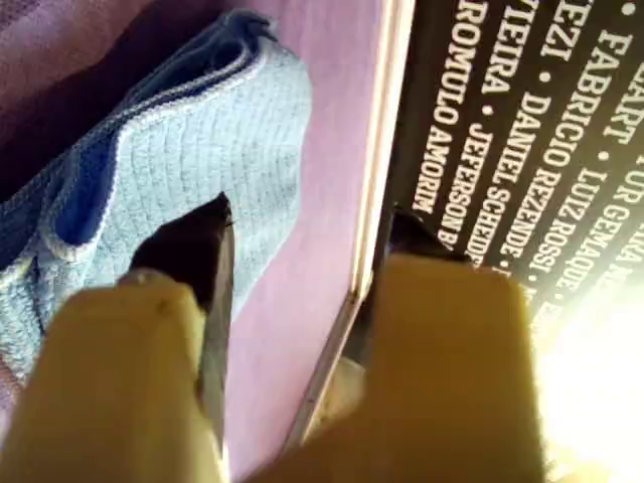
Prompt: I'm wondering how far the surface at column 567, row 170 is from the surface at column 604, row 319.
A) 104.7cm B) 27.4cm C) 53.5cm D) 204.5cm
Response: B

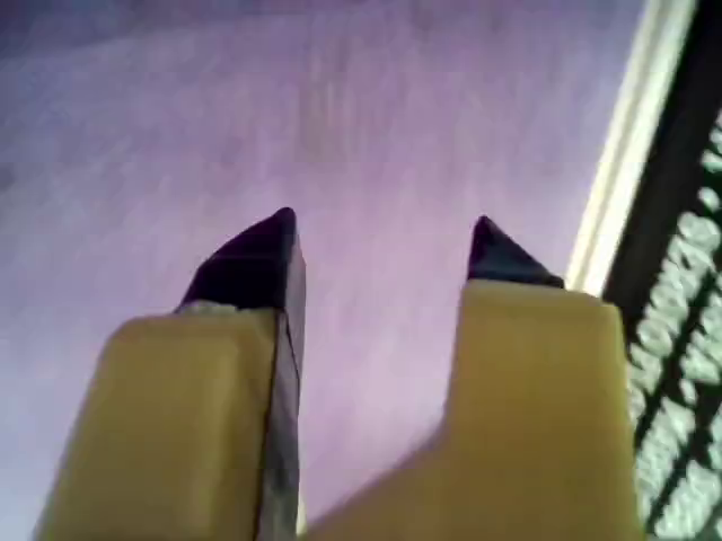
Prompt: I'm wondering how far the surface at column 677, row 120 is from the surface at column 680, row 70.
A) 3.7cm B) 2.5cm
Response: A

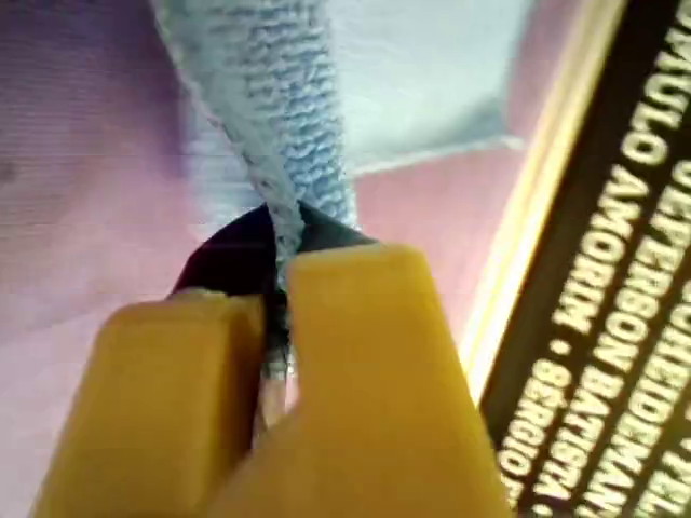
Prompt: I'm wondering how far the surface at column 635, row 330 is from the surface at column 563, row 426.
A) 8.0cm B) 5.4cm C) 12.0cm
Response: C

